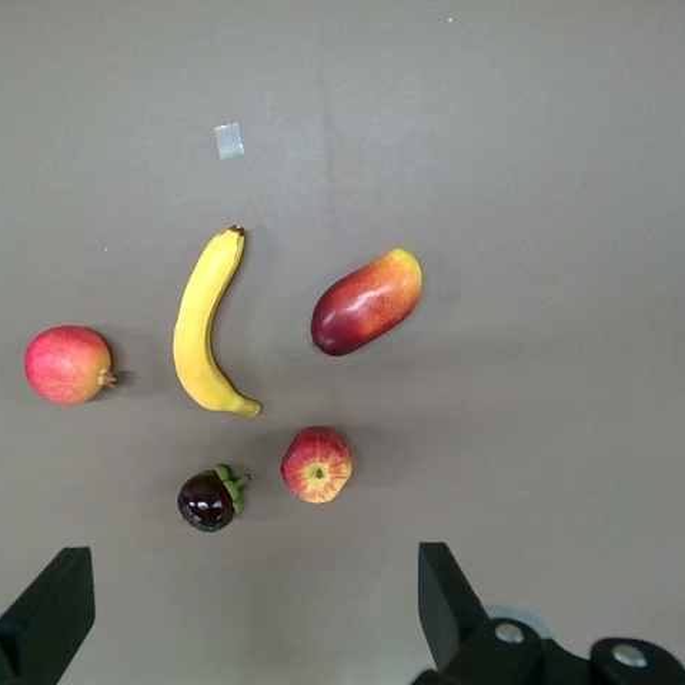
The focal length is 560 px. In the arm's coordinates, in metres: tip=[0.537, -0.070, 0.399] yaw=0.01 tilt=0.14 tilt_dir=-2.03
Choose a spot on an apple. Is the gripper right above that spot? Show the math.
Apple: at (316, 467)
Where the gripper would land: (308, 330)
Gap right in the image ≈ 0.008 m
Gap up in the image ≈ -0.129 m
Image right, in the arm's axes = (cos(yaw), sin(yaw)) = (cos(0.01), sin(0.01)) = (1.000, 0.010)
Image up, in the arm's axes = (-sin(yaw), cos(yaw)) = (-0.010, 1.000)
Move = gap right · image right + gap up · image up = 0.008 · (1.000, 0.010) + (-0.129) · (-0.010, 1.000) = (0.009, -0.129) m
New position = tip + move = (0.537, -0.070) + (0.009, -0.129) = (0.546, -0.199) m
Length of the move = √(0.009² + (-0.129)²) = 0.129 m
Lined up (within 0.02 m)? 0.129 ≥ 0.02, so no
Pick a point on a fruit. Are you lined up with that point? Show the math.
Fruit: at (373, 298)
Where the gripper would land: (308, 330)
Gap right in the image ≈ 0.060 m
Gap up in the image ≈ 0.032 m
Image right, in the arm's axes = (cos(yaw), sin(yaw)) = (cos(0.01), sin(0.01)) = (1.000, 0.010)
Image up, in the arm's axes = (-sin(yaw), cos(yaw)) = (-0.010, 1.000)
Move = gap right · image right + gap up · image up = 0.060 · (1.000, 0.010) + 0.032 · (-0.010, 1.000) = (0.060, 0.033) m
New position = tip + move = (0.537, -0.070) + (0.060, 0.033) = (0.597, -0.037) m
Length of the move = √(0.060² + 0.033²) = 0.068 m
Lined up (within 0.02 m)? 0.068 ≥ 0.02, so no
